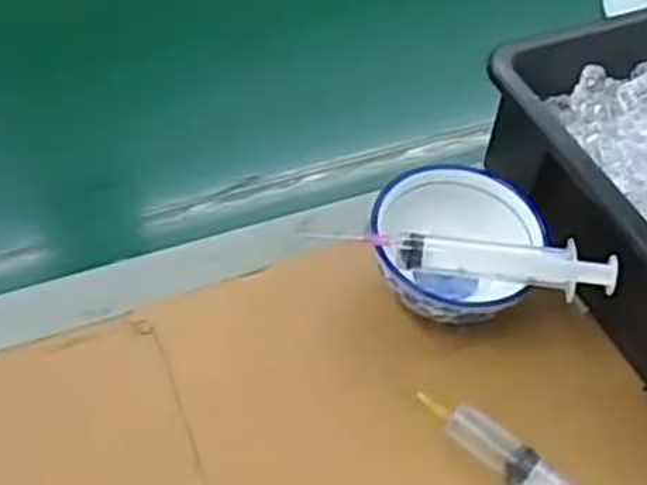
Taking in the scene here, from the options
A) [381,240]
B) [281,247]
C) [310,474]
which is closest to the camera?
[310,474]

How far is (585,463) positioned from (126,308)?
0.895ft

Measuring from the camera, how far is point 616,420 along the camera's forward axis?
1.500 ft

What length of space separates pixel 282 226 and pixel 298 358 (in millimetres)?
100

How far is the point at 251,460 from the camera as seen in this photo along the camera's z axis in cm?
42.1

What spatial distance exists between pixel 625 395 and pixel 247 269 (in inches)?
9.02

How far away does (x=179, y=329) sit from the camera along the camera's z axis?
1.520 ft

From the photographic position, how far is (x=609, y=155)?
0.49 m

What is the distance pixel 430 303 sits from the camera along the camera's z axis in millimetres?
447

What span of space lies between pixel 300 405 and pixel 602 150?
23.4 centimetres

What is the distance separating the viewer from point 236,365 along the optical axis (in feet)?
1.48

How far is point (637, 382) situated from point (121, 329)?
295 mm

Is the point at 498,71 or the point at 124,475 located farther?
the point at 498,71

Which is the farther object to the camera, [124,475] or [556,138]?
[556,138]

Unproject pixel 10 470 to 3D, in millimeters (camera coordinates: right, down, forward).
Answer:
(-163, 118, 425)

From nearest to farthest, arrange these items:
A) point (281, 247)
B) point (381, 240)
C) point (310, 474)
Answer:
point (310, 474), point (381, 240), point (281, 247)

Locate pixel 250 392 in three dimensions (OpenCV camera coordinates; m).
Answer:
(-0.040, 0.081, 0.442)

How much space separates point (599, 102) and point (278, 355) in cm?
27.0

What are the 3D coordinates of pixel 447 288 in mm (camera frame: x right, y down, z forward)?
(73, 27, 486)

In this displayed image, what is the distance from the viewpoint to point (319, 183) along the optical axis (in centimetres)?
55.7

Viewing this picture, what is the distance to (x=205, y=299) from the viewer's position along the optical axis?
1.556 feet

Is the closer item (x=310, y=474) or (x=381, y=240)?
(x=310, y=474)

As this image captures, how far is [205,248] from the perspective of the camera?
1.622 feet
